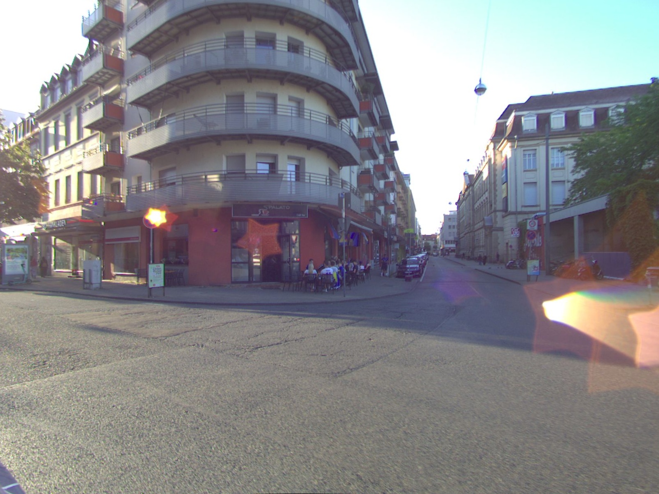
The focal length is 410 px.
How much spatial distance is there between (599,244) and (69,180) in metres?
39.5

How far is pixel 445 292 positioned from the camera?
62.8 ft

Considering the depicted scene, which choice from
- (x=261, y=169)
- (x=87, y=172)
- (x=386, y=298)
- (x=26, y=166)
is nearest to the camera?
(x=386, y=298)

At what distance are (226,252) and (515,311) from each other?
485 inches

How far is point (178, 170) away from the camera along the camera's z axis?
2032 cm

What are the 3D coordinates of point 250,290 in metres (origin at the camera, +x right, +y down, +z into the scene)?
(-3.54, 1.88, 18.19)

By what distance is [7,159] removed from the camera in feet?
81.2

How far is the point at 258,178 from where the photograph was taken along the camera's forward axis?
17.7m

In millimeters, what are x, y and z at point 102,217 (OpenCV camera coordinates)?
(-13293, -1653, 23264)

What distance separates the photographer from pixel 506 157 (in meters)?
60.9

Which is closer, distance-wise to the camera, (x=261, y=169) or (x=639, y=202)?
(x=261, y=169)

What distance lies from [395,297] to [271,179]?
7172 millimetres

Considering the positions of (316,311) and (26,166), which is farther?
(26,166)

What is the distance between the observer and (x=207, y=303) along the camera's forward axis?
14.1m

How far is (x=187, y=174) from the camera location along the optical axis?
782 inches

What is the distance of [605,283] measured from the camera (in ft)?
76.6

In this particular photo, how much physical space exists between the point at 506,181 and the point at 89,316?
199 feet

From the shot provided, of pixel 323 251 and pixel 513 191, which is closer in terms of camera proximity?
pixel 323 251

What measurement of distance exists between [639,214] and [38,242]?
42.0 meters

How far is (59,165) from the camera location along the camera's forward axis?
102 feet

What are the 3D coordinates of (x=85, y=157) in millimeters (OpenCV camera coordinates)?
(-17187, -6121, 27850)

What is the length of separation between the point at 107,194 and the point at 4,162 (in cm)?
704

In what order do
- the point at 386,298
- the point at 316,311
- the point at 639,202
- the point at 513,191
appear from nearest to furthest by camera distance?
the point at 316,311 < the point at 386,298 < the point at 639,202 < the point at 513,191
